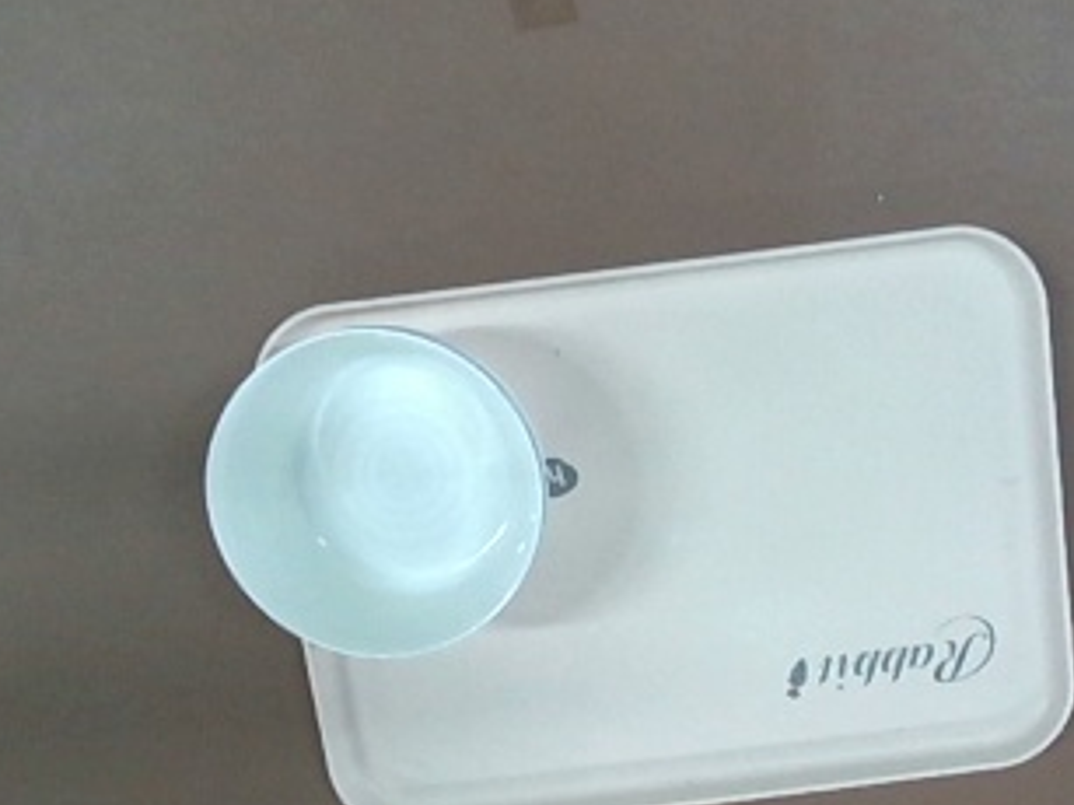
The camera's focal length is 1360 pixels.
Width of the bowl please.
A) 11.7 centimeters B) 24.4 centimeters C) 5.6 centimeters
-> A
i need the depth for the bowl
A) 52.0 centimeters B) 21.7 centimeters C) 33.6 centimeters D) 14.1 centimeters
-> A
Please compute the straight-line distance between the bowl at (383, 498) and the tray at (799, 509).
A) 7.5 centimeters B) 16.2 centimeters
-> B
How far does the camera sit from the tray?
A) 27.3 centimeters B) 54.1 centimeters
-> B
